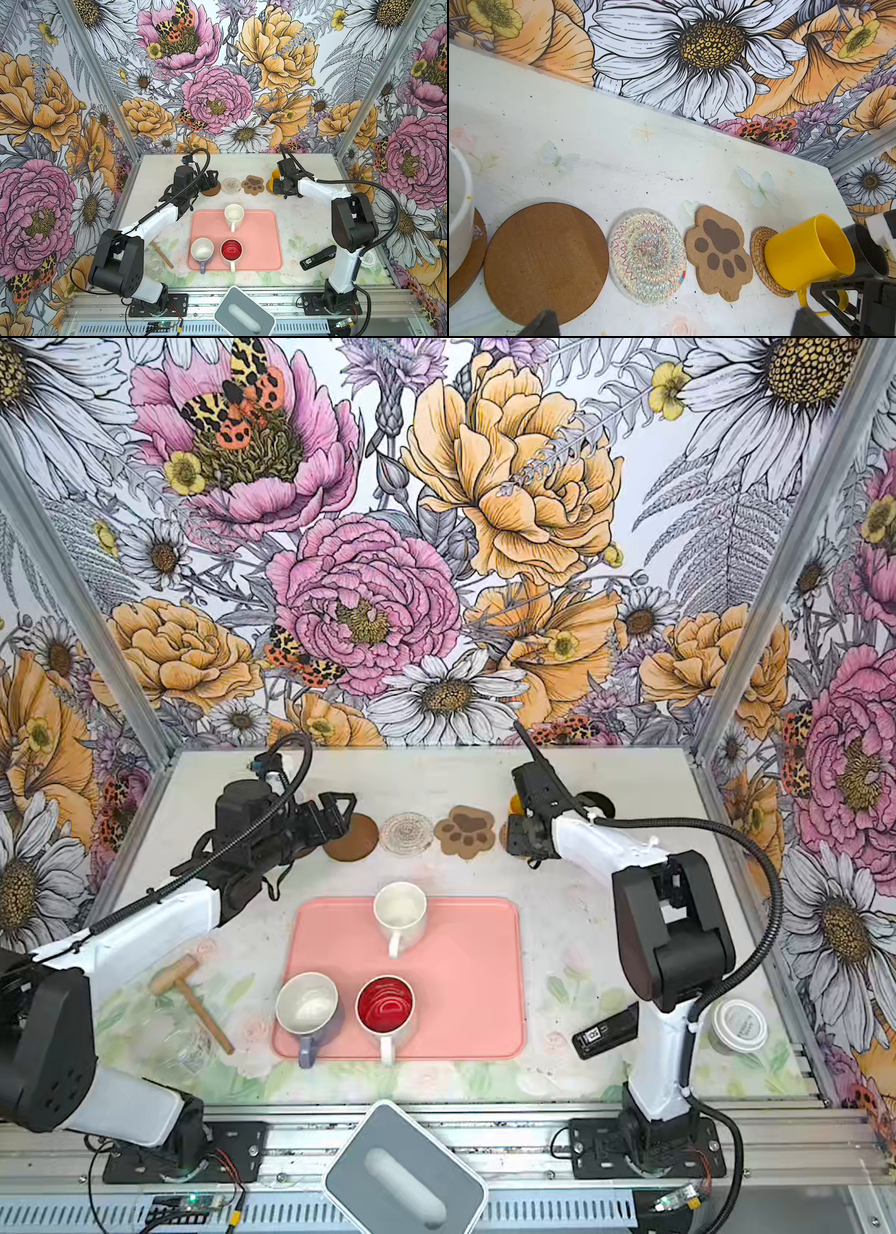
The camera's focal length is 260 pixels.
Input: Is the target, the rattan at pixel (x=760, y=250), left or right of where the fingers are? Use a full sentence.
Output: To bring the tool in line with the rattan at pixel (x=760, y=250), nudge it right.
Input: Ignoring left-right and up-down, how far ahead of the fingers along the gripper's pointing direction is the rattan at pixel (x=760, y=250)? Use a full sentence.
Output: The forward offset of the rattan at pixel (x=760, y=250) from the gripper's fingertips along the gripper's axis is 268 millimeters.
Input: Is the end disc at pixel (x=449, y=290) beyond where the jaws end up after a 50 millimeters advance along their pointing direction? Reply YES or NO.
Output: YES.
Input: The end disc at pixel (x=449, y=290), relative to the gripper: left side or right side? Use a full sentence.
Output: To line up with the end disc at pixel (x=449, y=290), the gripper must shift left.
